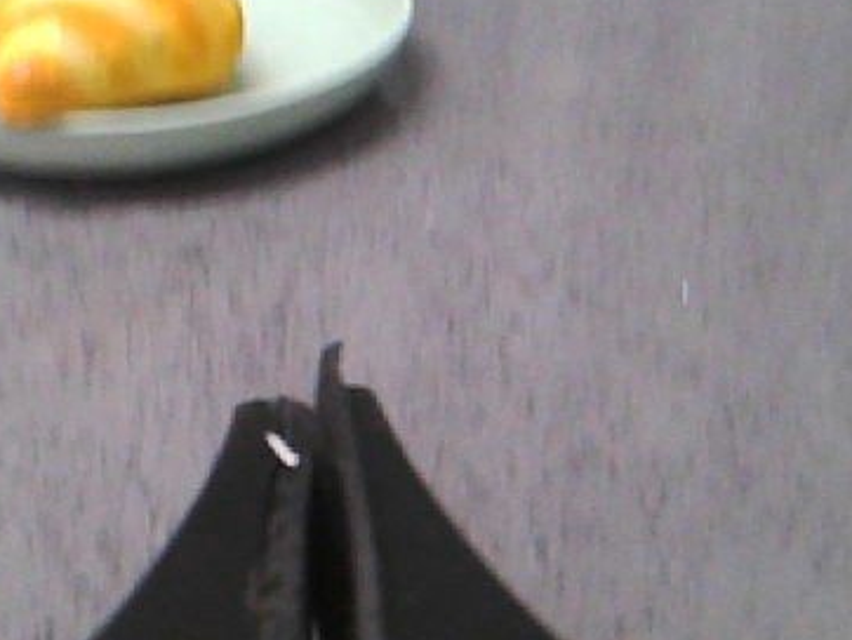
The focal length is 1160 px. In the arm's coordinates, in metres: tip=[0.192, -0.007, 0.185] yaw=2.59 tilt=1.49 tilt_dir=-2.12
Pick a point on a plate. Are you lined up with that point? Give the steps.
Plate: at (328, 5)
Where the gripper would land if lowered vertically: below the picture
Offset right in the picture ~ 0.008 m
Offset up in the picture ~ 0.331 m
Picture right, in the arm's axes = (cos(yaw), sin(yaw)) = (cos(2.59), sin(2.59)) = (-0.852, 0.524)
Picture up, in the arm's axes = (-sin(yaw), cos(yaw)) = (-0.524, -0.852)
Move = offset right * picture right + offset up * picture up = 0.008 * (-0.852, 0.524) + 0.331 * (-0.524, -0.852) = (-0.180, -0.278) m
Goal = tip + move = (0.192, -0.007) + (-0.180, -0.278) = (0.012, -0.285) m
Distance to move = sqrt((-0.180)**2 + (-0.278)**2) = 0.331 m
Lined up (within 0.02 m)? 0.331 >= 0.02, so no
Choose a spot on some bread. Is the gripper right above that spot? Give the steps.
Bread: at (109, 8)
Where the gripper would land if lowered vertically: below the picture
Offset right in the picture ~ -0.054 m
Offset up in the picture ~ 0.220 m
Picture right, in the arm's axes = (cos(yaw), sin(yaw)) = (cos(2.59), sin(2.59)) = (-0.852, 0.524)
Picture up, in the arm's axes = (-sin(yaw), cos(yaw)) = (-0.524, -0.852)
Move = offset right * picture right + offset up * picture up = -0.054 * (-0.852, 0.524) + 0.220 * (-0.524, -0.852) = (-0.069, -0.216) m
Goal = tip + move = (0.192, -0.007) + (-0.069, -0.216) = (0.123, -0.223) m
Distance to move = sqrt((-0.069)**2 + (-0.216)**2) = 0.227 m
Lined up (within 0.02 m)? 0.227 >= 0.02, so no
